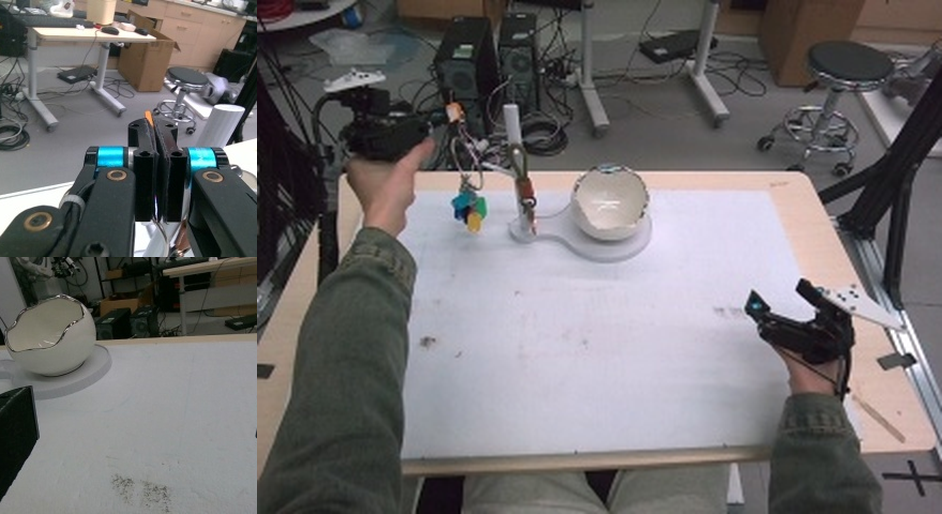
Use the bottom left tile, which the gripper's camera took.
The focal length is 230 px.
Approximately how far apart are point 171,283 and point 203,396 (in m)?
2.639

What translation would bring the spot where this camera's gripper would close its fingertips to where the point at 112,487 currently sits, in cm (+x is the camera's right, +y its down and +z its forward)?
(-1.9, 7.6, 7.8)

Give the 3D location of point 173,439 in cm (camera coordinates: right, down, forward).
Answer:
(4.3, 5.2, 22.5)

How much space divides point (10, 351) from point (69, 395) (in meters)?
0.101

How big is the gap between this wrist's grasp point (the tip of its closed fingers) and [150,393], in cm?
18.5

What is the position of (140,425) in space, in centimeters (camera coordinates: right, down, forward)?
(1.3, 4.3, 24.9)

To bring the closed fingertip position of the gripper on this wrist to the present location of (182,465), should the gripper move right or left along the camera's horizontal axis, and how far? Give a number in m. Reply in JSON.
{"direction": "right", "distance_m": 0.040}

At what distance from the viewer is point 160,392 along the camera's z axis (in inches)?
11.65

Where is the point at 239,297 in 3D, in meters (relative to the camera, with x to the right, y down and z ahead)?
(0.792, -0.633, 1.680)

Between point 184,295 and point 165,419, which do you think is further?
point 184,295

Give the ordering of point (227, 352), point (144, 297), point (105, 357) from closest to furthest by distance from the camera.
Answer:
1. point (227, 352)
2. point (105, 357)
3. point (144, 297)

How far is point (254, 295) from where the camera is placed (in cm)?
166.2

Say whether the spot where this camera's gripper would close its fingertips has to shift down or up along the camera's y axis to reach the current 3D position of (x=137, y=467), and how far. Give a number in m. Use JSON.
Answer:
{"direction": "down", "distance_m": 0.063}

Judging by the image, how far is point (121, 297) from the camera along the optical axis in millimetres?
2826

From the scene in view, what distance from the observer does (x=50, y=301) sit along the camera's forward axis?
0.361 metres

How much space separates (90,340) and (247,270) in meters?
2.120

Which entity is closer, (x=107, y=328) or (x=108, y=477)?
(x=108, y=477)

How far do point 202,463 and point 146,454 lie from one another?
5.0 centimetres

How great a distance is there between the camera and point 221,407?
0.829 feet

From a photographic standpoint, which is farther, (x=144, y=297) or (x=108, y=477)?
(x=144, y=297)

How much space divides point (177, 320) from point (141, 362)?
224.4 cm

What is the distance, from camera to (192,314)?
8.402 feet

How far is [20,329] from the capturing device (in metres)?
0.365

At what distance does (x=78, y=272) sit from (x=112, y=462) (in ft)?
10.830

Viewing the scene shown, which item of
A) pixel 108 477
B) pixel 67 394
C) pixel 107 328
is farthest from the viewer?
pixel 107 328

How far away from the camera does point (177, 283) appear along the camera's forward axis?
2.583 meters

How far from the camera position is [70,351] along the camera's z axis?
0.318 m
